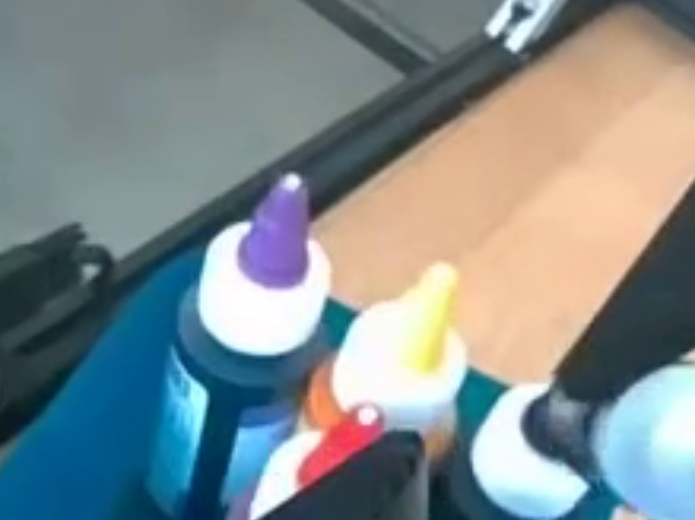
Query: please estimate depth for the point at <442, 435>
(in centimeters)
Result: 22.5
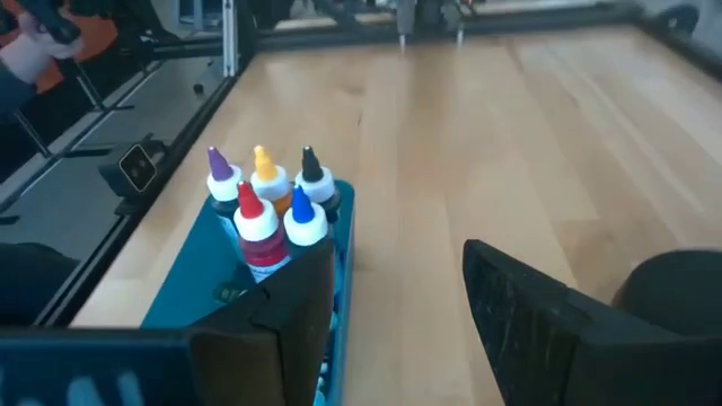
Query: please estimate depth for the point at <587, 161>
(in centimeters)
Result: 39.7
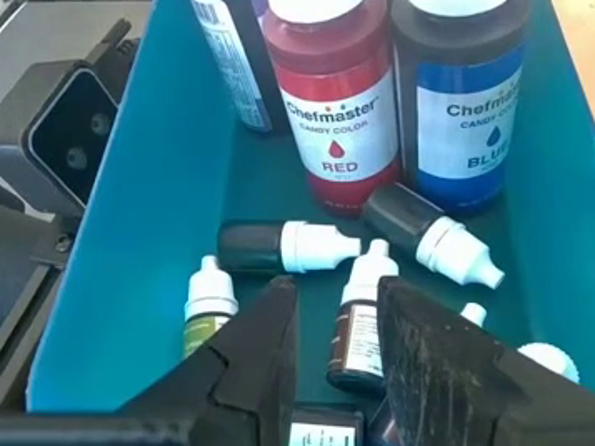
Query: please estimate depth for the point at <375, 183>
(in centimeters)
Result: 18.4
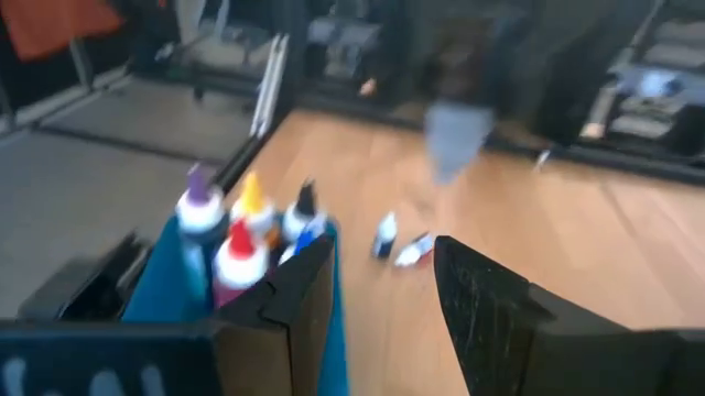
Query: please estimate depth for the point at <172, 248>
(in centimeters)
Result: 25.1
